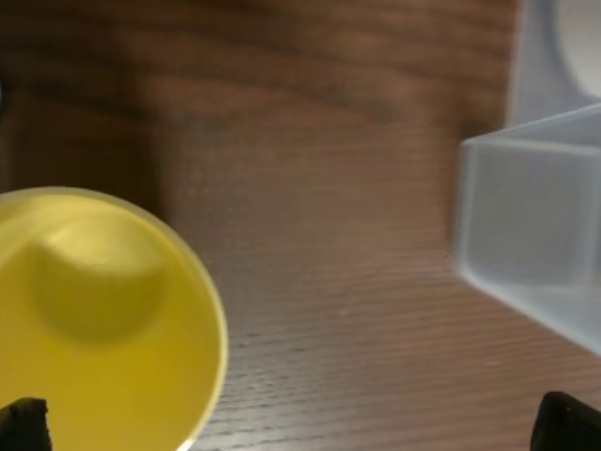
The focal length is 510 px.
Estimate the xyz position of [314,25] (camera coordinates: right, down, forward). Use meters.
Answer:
(0.005, -0.082, 0.211)

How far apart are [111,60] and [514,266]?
0.202 metres

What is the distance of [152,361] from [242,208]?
7.0 centimetres

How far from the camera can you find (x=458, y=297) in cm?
24.2

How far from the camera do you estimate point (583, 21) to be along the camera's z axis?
0.790 ft

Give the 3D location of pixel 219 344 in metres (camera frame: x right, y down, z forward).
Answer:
(-0.021, 0.031, 0.130)

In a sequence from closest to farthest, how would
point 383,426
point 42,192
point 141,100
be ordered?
1. point 42,192
2. point 141,100
3. point 383,426

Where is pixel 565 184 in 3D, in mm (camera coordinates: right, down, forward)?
(129, -20, 252)

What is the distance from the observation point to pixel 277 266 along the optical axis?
0.216m

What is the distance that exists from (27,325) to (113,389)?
0.136 ft

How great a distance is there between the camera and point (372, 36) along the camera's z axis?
0.219 metres

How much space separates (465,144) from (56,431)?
0.198m

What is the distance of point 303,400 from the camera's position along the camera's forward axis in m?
0.225

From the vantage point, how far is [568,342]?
0.865 ft

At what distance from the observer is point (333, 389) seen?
22.9 centimetres

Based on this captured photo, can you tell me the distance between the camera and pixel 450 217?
237mm

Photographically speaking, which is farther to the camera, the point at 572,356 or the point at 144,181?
the point at 572,356

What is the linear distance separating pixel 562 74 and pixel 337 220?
131 mm

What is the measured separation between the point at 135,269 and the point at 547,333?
20.4cm

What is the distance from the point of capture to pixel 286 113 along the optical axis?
21.1 centimetres

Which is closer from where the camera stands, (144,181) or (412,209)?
(144,181)

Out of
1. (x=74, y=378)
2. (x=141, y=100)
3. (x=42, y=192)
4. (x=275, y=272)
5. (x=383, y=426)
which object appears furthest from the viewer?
(x=383, y=426)
